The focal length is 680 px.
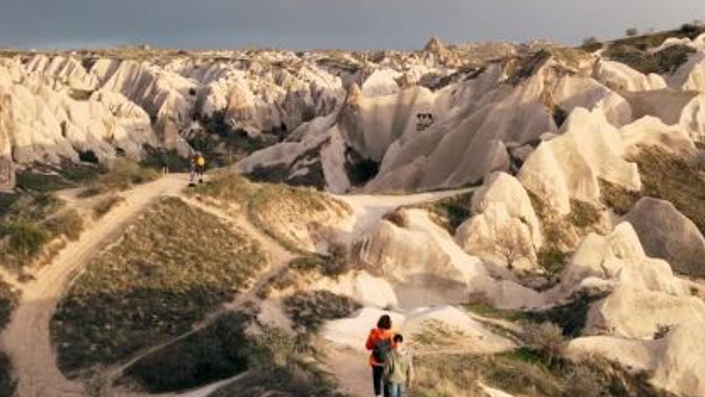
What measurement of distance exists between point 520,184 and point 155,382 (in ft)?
89.5

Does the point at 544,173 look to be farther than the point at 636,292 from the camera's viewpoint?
Yes

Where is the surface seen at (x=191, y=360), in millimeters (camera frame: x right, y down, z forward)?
(-7057, 7150, 30101)

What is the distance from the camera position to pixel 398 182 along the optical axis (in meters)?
61.4

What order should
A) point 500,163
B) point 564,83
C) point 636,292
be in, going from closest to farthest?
point 636,292 → point 500,163 → point 564,83

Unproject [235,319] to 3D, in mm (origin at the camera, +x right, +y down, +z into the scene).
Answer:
(-5556, 5817, 32646)

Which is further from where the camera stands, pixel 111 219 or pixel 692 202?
pixel 692 202

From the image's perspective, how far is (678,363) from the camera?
74.1ft

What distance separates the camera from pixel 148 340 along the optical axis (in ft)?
104

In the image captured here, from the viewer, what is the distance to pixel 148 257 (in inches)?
1440

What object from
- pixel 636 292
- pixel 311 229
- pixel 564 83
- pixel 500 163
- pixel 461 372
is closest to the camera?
pixel 461 372

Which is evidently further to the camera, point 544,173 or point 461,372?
point 544,173

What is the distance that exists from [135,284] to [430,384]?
71.0ft

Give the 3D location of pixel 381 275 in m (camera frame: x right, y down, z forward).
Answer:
(1.65, 4.36, 38.01)

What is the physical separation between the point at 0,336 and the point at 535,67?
4942cm

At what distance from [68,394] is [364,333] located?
13166 mm

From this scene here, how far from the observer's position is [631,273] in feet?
110

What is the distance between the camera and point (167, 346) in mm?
31006

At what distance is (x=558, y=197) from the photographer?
46406 millimetres

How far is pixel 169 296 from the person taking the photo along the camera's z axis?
3413 cm

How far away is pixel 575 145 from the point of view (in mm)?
49099

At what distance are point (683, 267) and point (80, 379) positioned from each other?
35.4 meters

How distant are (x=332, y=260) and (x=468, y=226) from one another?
947 centimetres
